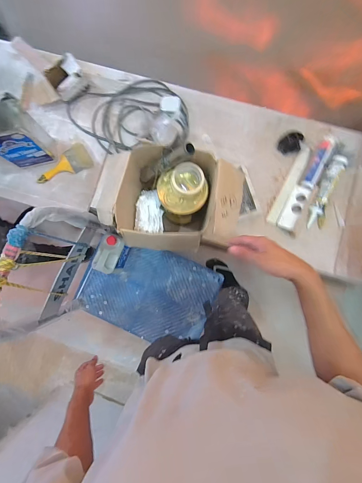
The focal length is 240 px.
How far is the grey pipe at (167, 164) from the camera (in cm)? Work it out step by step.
Endpoints: (140, 179), (192, 144)
Physical span ≈ 19.6 cm
Span in the image = √((192 - 140)² + (179 - 144)²) = 63 px
Distance = focal length · physical span / span in the image = 240 · 19.6 / 63 = 74.7 cm
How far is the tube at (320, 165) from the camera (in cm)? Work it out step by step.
Endpoints: (332, 136), (307, 187)
Physical span ≈ 23.0 cm
Span in the image = √((332 - 307)² + (187 - 136)²) = 57 px
Distance = focal length · physical span / span in the image = 240 · 23.0 / 57 = 96.8 cm
